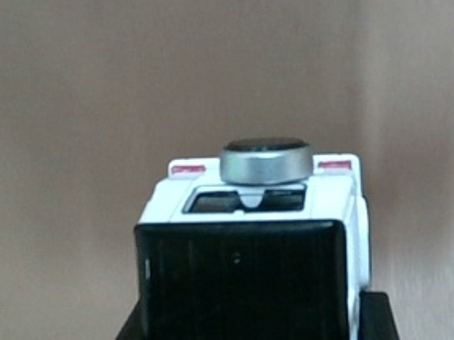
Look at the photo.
Quick one: depth of the round grey knob seen at [264, 158]? Give it in inches.
5.2

Give me a length estimate for the round grey knob seen at [264, 158]. Give it in inches.
0.8

